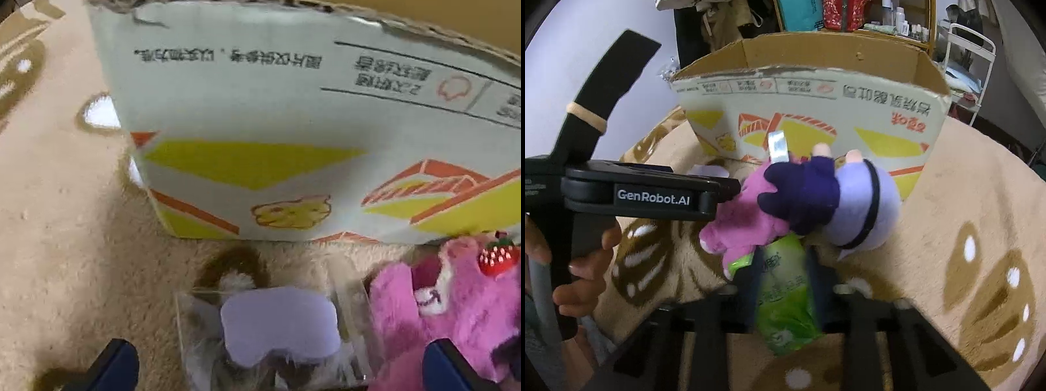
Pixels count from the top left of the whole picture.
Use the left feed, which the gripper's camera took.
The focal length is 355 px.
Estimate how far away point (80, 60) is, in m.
0.189
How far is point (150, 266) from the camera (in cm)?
14.2
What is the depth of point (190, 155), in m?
0.090
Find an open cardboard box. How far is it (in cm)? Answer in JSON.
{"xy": [343, 126], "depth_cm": 7.9}
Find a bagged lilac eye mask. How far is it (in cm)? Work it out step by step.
Location: (275, 333)
Endpoints: (222, 330), (337, 322)
Size in pixels = √((337 - 222)² + (330 - 322)²) = 115 px
Physical size ≈ 4.0 cm
Depth = focal length × physical size / size in pixels = 355 × 4.0 / 115 = 12.3 cm
